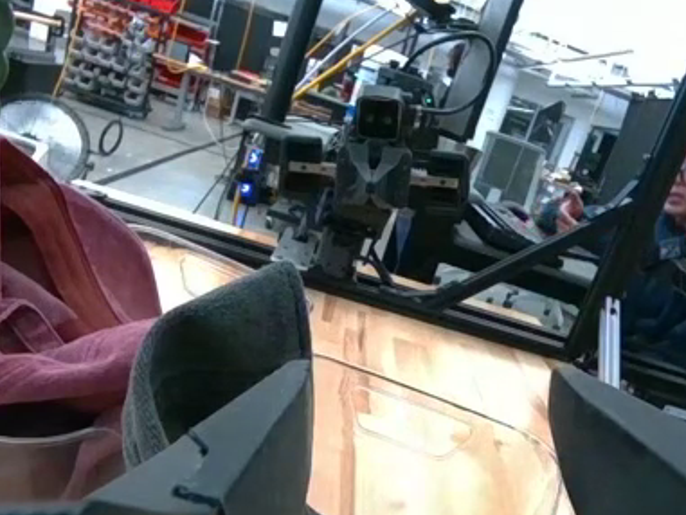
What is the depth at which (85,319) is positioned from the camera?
0.38 m

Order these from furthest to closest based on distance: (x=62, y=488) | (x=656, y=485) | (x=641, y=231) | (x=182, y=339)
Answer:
(x=641, y=231) → (x=62, y=488) → (x=182, y=339) → (x=656, y=485)

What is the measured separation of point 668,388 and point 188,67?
4.25 meters

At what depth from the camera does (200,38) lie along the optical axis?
4.41 meters

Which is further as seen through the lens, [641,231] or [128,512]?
[641,231]

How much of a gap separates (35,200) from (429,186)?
507mm

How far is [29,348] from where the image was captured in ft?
1.10

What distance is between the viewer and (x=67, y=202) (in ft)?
1.25

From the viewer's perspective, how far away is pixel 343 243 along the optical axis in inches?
31.64

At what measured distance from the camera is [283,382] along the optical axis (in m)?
0.09

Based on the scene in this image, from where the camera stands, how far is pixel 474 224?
3.599 feet

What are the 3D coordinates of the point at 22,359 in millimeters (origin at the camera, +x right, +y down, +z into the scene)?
(-151, 49, 285)

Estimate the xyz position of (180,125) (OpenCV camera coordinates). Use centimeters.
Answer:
(-120.1, -98.5, 452.9)

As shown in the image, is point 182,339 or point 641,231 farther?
point 641,231

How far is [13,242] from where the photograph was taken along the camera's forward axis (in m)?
0.36

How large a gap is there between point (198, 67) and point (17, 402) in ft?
14.83

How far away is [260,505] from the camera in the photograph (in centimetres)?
7.4

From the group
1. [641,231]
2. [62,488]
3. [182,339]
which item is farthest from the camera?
[641,231]

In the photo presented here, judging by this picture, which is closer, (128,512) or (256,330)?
(128,512)

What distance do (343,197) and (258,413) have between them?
68.7 centimetres

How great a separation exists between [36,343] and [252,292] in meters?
0.23

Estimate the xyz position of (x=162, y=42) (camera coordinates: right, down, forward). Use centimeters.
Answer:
(-129.1, -155.2, 440.7)

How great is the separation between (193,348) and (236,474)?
4.10 inches
